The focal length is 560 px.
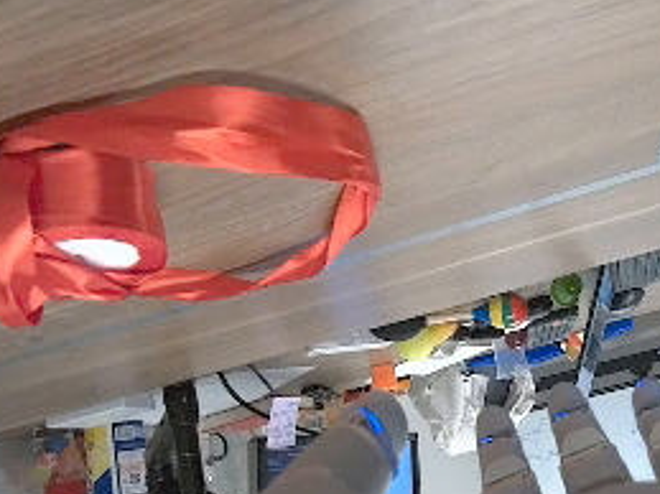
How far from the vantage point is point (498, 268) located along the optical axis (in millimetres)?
644

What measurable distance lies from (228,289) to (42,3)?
0.29 m

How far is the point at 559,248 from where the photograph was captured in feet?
1.99

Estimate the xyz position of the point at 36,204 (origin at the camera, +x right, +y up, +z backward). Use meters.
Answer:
(-0.134, 0.014, -0.334)

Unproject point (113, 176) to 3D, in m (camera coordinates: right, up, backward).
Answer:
(-0.103, 0.029, -0.343)

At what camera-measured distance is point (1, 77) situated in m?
0.30

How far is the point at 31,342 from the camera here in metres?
0.64

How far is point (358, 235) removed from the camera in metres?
0.50

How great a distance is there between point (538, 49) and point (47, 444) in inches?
48.60

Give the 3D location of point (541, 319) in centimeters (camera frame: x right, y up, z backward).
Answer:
(42.7, -13.0, -108.2)

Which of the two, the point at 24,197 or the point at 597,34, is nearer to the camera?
the point at 597,34

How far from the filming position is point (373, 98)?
1.087 ft

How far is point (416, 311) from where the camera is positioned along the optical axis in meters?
0.76

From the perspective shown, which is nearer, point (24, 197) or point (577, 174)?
point (24, 197)

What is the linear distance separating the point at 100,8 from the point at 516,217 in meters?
0.35

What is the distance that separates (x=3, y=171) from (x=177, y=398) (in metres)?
0.69

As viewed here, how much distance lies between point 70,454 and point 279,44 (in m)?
1.19

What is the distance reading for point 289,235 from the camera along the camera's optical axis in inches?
19.12

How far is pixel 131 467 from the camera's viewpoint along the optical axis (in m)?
1.27

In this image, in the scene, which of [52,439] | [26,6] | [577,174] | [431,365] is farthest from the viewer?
[431,365]

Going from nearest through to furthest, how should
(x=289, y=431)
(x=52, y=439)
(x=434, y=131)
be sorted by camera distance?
(x=434, y=131)
(x=289, y=431)
(x=52, y=439)

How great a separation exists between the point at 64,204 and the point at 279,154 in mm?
107

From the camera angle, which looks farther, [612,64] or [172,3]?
[612,64]
